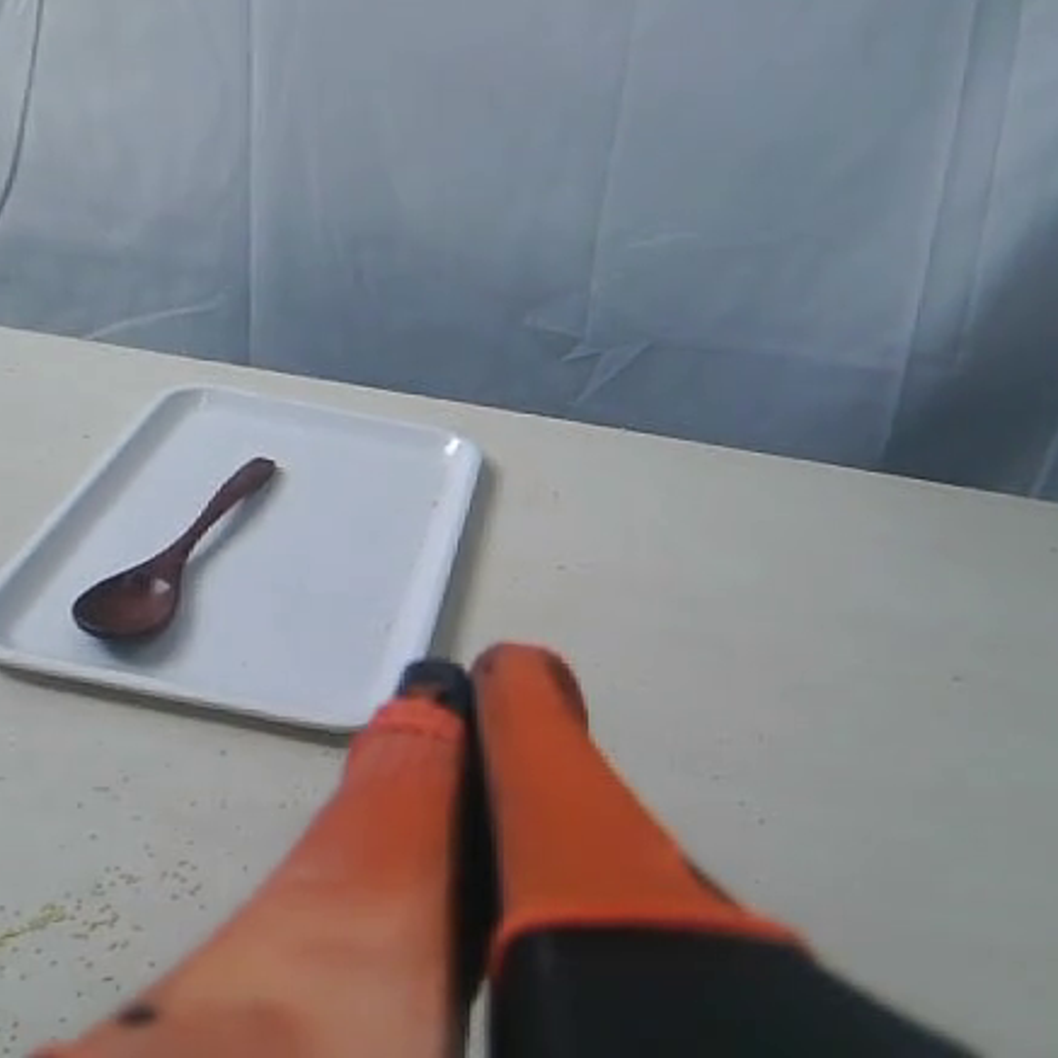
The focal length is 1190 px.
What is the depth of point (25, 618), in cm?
52.5
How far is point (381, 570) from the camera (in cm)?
58.8
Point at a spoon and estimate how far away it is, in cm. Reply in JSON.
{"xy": [134, 604], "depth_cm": 52.6}
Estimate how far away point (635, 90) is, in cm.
76.3
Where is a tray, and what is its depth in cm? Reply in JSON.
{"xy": [315, 587], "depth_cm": 57.0}
